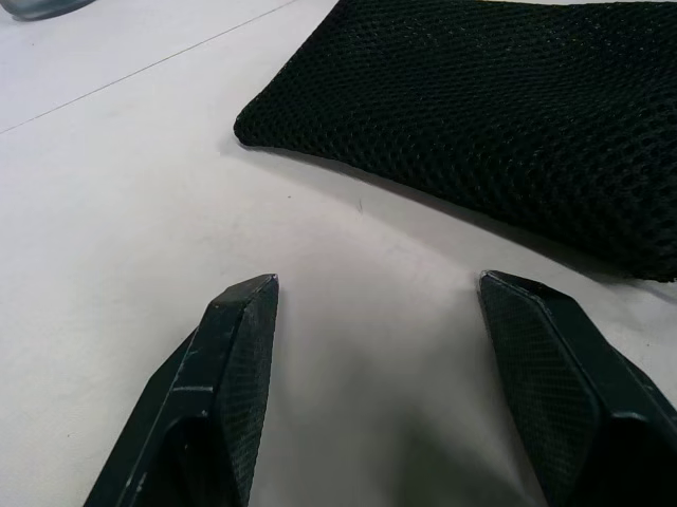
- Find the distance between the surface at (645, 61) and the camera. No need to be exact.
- Approximately 13 centimeters.
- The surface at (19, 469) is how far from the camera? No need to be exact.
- Approximately 9 centimeters.
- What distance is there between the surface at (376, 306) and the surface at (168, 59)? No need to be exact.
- Approximately 19 centimeters.
